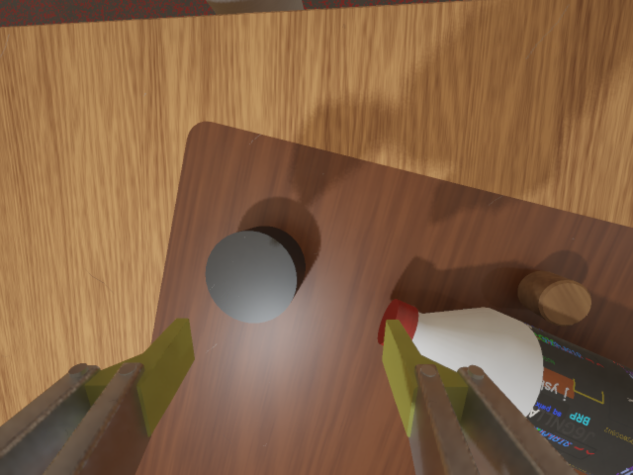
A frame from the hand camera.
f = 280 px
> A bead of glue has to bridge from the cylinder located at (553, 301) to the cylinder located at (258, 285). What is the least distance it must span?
About 15 cm.
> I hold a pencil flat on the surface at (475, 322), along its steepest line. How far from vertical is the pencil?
About 17 degrees.
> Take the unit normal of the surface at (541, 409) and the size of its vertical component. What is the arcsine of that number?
About 86 degrees.
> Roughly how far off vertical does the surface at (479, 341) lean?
About 41 degrees.
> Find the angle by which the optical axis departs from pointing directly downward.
About 11 degrees.
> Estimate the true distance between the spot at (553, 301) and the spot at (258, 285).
About 18 cm.
